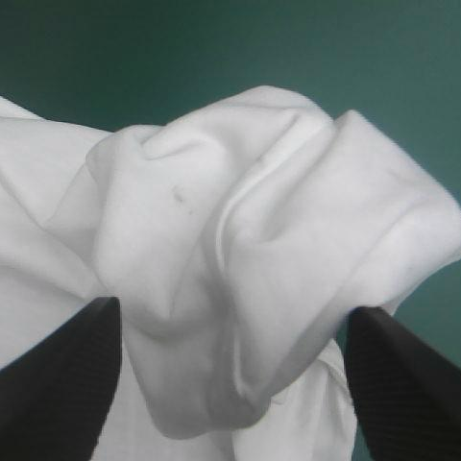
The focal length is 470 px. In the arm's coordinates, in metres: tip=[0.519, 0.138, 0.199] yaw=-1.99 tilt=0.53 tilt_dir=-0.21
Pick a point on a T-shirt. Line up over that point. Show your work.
T-shirt: pixel (257, 221)
Where the gripper would land: (233, 332)
Error right in the image ~ 0.006 m
Error up in the image ~ 0.028 m
Image right, in the arm's axes = (cos(yaw), sin(yaw)) = (cos(-1.99), sin(-1.99)) = (-0.407, -0.913)
Image up, in the arm's axes = (-sin(yaw), cos(yaw)) = (0.913, -0.407)
Move = error right * image right + error up * image up = 0.006 * (-0.407, -0.913) + 0.028 * (0.913, -0.407) = (0.023, -0.017) m
New position = tip + move = (0.519, 0.138) + (0.023, -0.017) = (0.542, 0.121) m
Length of the move = sqrt(0.023**2 + (-0.017)**2) = 0.029 m
Lined up before moving (within 0.02 m)? 0.029 >= 0.02, so no
